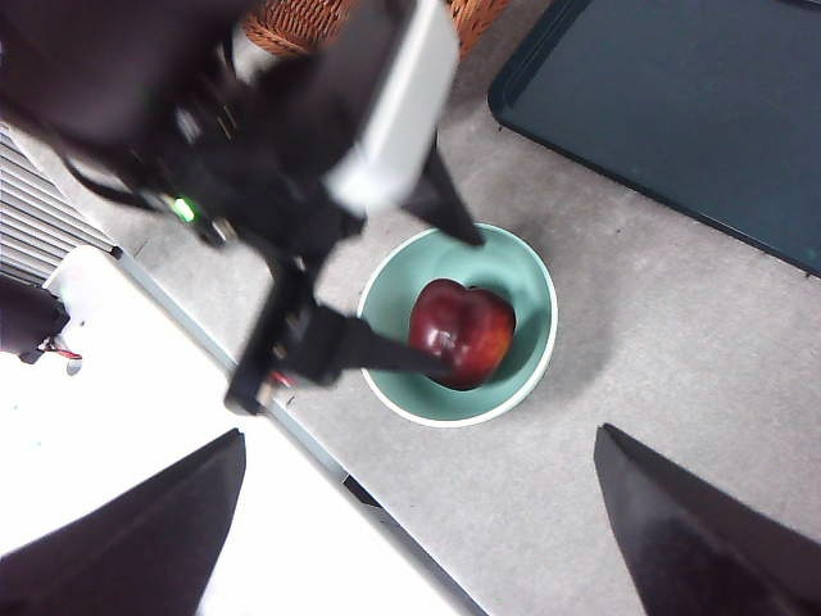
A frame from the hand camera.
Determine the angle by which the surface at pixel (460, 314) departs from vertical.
71 deg
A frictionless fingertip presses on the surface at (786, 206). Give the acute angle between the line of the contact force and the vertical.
1 deg
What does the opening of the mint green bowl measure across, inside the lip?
11.0 cm
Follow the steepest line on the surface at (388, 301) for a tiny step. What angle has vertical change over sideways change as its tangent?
75 deg
